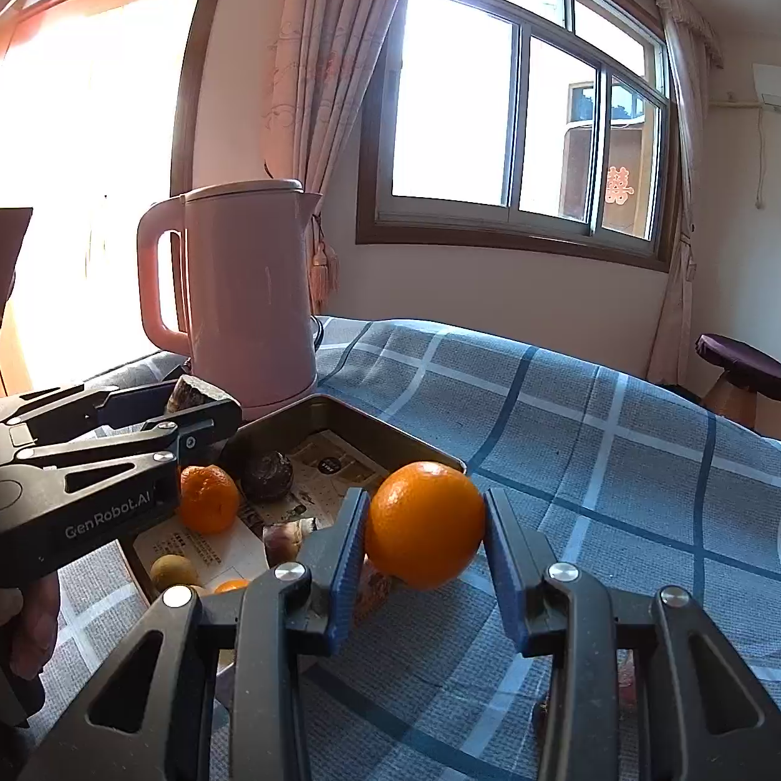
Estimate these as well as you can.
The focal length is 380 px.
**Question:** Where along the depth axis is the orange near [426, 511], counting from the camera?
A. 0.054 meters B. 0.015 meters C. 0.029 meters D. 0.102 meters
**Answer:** D. 0.102 meters

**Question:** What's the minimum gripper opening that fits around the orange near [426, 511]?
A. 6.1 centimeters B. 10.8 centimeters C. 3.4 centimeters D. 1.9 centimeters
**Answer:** C. 3.4 centimeters

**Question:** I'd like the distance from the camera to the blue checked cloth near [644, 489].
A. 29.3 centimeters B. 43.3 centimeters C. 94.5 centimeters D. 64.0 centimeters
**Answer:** A. 29.3 centimeters

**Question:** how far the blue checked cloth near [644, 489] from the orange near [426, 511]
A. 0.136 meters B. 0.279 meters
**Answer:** B. 0.279 meters

